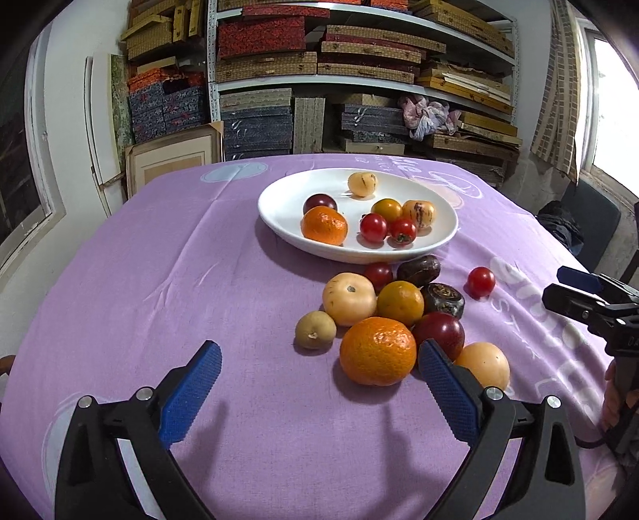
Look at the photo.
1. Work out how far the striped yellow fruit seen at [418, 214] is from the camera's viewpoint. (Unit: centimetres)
around 26.8cm
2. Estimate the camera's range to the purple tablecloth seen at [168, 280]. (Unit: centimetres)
around 23.7cm
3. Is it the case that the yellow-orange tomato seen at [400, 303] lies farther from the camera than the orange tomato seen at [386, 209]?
no
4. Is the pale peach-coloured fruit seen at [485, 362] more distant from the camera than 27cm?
no
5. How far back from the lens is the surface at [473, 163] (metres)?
around 1.199m
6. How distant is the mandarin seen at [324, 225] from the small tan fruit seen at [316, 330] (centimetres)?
around 10.6cm
